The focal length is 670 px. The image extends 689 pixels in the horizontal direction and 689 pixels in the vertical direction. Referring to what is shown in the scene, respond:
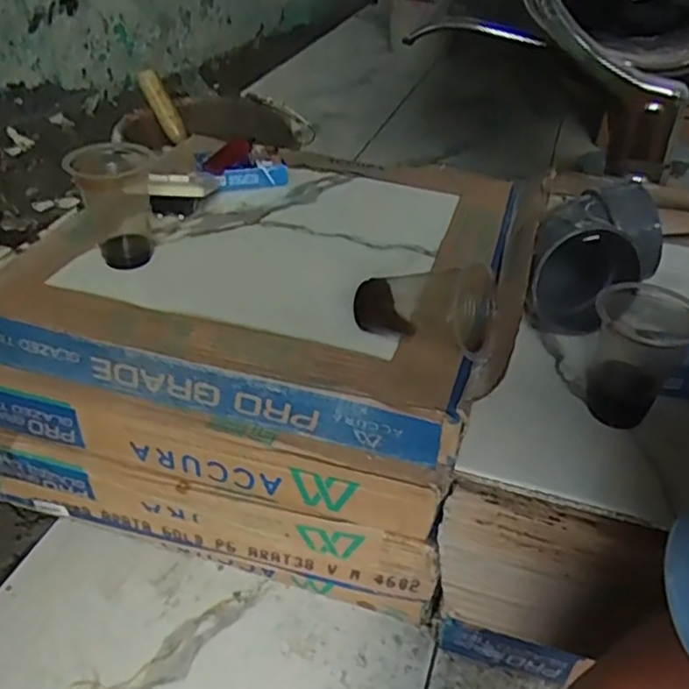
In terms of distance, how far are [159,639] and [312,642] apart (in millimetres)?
137

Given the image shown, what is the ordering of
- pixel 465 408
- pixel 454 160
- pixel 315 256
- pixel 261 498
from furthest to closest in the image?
pixel 454 160 → pixel 315 256 → pixel 261 498 → pixel 465 408

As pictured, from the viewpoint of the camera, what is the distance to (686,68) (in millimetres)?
805

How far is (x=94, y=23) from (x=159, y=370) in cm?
158.5

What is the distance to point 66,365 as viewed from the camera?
0.538m

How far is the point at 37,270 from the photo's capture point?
22.94 inches

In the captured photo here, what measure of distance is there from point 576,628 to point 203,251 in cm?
43.3

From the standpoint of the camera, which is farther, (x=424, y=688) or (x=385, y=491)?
(x=424, y=688)

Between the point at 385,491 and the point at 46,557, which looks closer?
the point at 385,491

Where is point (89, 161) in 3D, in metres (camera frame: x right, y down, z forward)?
(-0.218, -0.156, 0.570)

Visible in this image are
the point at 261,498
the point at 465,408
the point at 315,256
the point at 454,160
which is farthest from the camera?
the point at 454,160

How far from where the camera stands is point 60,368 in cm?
54.3

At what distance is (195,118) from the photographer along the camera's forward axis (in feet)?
3.718

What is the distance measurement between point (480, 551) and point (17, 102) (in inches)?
63.08

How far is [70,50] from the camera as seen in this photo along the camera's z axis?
5.565 feet

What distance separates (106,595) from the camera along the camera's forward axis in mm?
635

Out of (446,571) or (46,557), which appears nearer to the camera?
(446,571)

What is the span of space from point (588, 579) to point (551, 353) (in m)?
0.194

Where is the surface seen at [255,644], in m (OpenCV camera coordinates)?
(-0.079, 0.268, 0.595)

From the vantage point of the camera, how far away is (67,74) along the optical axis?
5.606 ft

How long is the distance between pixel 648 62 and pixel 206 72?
5.111ft

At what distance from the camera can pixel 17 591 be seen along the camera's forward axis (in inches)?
24.87

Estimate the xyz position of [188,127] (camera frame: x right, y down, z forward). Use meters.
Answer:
(-0.265, -0.369, 1.136)
